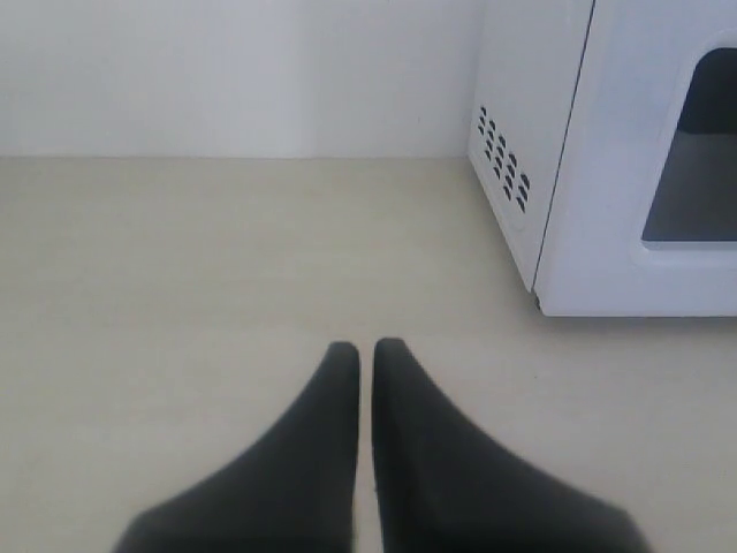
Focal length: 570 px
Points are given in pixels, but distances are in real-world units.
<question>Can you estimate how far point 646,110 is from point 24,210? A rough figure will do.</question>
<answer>roughly 52 cm</answer>
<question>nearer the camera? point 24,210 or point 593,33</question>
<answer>point 593,33</answer>
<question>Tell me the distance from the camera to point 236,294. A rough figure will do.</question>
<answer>roughly 44 cm</answer>
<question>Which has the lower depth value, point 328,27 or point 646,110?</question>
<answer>point 646,110</answer>
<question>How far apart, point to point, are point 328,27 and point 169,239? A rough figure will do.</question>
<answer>roughly 27 cm</answer>
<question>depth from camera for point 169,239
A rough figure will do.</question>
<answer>roughly 51 cm</answer>
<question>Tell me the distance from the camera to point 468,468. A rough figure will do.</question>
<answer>roughly 7 cm</answer>
